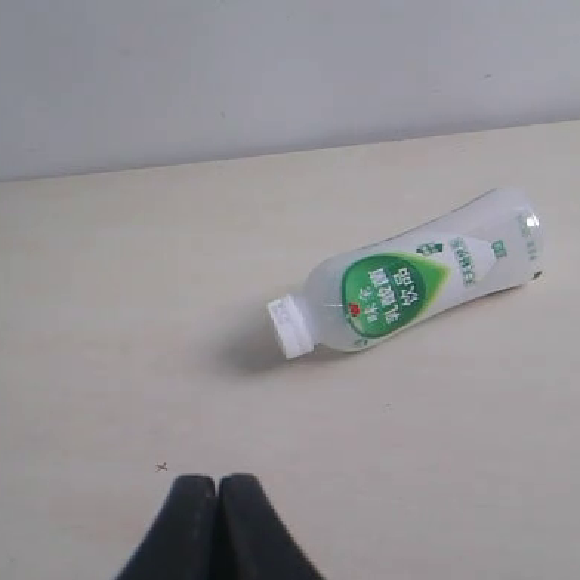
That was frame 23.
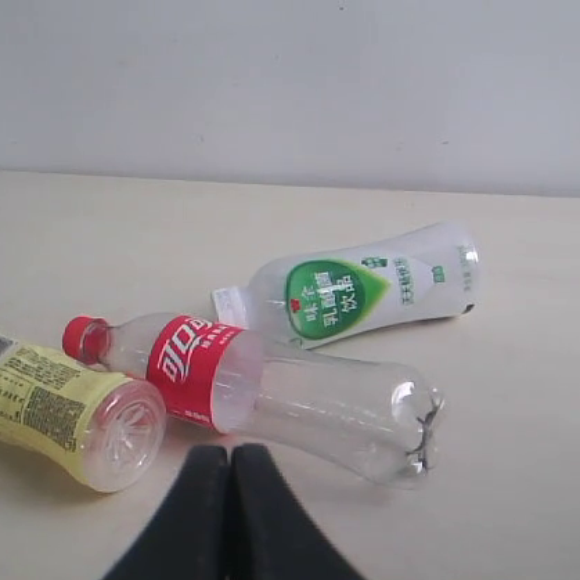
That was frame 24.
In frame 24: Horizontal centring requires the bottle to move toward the right.
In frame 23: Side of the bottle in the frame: right.
